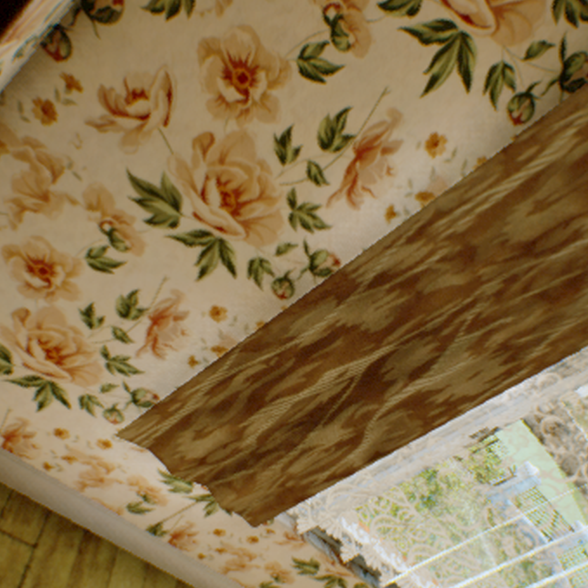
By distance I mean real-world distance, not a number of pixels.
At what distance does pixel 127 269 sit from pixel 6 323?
451 mm

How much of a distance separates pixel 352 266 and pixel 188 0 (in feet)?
2.41

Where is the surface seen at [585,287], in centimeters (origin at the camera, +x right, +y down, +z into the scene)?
(86, -1, 161)

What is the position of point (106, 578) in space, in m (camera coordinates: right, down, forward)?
(-0.78, 1.20, 2.21)

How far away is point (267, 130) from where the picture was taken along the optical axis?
1.51 m

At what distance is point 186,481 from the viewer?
2.17m

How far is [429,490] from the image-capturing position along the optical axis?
55.3 feet

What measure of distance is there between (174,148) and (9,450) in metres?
1.34

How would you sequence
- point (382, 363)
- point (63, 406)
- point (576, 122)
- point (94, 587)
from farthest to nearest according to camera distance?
1. point (94, 587)
2. point (63, 406)
3. point (382, 363)
4. point (576, 122)

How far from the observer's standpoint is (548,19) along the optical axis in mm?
1386

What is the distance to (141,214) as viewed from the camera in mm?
1617

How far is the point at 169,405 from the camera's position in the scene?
1828 mm

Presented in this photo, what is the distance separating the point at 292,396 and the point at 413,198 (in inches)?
28.4

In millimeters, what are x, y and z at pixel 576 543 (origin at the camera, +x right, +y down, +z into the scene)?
(13749, 12151, 24922)

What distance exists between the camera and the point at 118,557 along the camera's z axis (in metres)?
2.32

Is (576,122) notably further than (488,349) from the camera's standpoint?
No

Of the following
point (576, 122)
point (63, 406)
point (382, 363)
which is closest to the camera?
point (576, 122)

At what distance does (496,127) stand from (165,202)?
35.8 inches

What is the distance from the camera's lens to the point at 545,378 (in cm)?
204

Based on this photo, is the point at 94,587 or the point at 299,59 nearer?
the point at 299,59

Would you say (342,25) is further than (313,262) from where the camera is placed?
No

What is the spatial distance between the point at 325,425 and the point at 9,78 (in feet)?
4.35

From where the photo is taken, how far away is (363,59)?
56.2 inches
